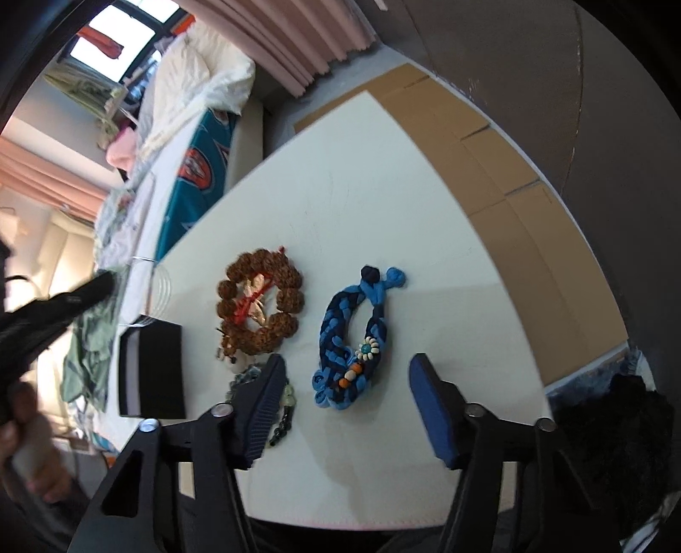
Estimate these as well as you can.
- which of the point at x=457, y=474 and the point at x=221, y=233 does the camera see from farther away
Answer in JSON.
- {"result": "point at x=221, y=233"}
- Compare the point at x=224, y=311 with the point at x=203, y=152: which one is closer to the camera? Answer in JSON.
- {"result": "point at x=224, y=311"}
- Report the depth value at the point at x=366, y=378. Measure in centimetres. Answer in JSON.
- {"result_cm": 13.1}
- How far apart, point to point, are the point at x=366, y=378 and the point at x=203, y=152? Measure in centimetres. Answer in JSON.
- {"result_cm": 84.4}
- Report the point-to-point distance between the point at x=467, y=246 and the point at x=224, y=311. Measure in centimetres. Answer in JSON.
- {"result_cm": 19.9}
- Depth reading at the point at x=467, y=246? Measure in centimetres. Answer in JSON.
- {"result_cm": 13.6}
